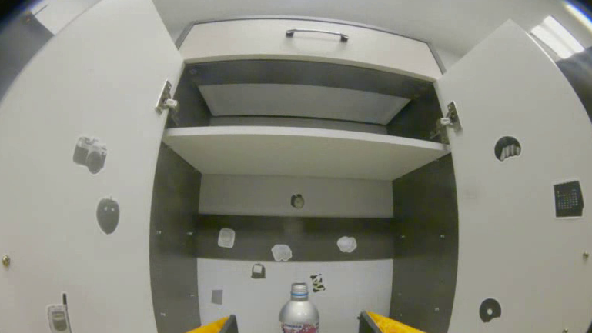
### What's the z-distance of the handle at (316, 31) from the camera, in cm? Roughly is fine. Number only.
41

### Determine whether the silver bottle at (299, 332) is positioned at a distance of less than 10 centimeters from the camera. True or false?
False.

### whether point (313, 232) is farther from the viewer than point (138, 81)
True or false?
True.

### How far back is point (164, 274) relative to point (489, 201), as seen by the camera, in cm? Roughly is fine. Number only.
7

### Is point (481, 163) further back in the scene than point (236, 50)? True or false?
False.

